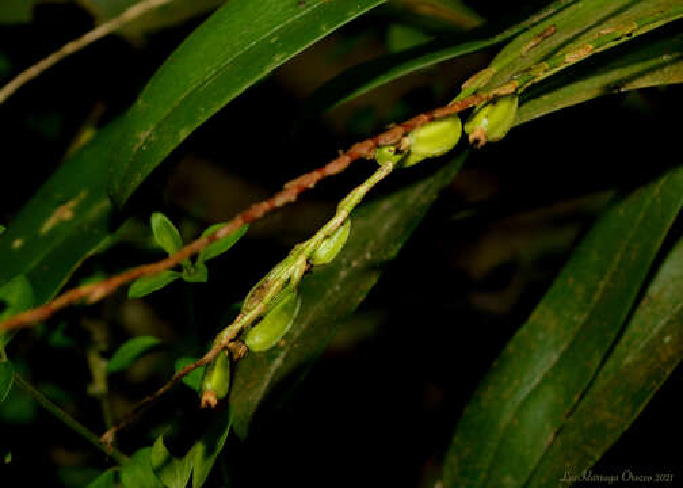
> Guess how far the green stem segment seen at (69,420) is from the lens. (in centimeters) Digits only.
10.7
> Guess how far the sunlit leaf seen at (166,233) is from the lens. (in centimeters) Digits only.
11.1
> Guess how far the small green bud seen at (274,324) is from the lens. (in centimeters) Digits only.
9.3
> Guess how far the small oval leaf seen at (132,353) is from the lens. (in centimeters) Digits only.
13.1
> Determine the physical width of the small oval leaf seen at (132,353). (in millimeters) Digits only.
4
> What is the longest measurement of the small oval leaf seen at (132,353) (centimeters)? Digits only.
1.0
